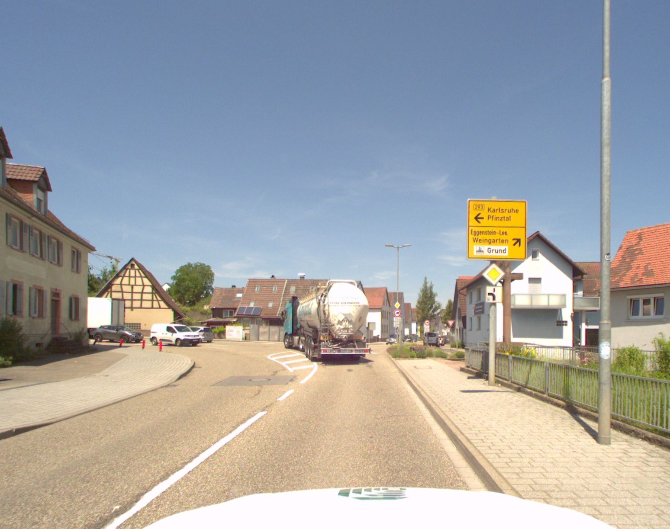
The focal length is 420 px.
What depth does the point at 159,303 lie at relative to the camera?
161 ft

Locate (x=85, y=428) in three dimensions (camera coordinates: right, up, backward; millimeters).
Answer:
(-4160, -2719, -7036)

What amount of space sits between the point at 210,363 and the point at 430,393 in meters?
14.3

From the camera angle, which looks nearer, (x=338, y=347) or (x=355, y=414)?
(x=355, y=414)

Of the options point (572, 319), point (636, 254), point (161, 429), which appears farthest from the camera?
point (572, 319)

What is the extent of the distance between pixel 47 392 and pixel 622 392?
12.4m

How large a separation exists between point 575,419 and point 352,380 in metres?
7.56

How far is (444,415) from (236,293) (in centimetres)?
5590

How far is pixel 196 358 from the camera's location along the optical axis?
76.4 ft

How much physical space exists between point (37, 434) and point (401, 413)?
590 cm

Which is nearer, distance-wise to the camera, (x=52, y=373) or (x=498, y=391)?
(x=498, y=391)

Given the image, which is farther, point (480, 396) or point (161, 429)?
point (480, 396)

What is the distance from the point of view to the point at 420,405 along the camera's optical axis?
26.3 feet

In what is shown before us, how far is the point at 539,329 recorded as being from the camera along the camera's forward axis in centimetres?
2907

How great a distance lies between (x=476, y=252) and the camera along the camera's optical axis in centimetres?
1045

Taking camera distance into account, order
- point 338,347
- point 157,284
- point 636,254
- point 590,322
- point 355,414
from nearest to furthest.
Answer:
1. point 355,414
2. point 338,347
3. point 636,254
4. point 590,322
5. point 157,284

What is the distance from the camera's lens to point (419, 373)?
43.2 feet

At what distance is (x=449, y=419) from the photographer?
6.21 metres

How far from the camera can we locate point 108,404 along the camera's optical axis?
9295mm

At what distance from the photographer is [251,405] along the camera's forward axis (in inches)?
340

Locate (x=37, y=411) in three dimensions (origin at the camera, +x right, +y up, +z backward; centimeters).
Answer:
(-573, -284, -828)

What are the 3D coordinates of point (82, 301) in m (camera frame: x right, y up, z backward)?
(-17.44, -2.71, -30.63)

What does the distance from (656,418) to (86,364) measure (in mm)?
20520
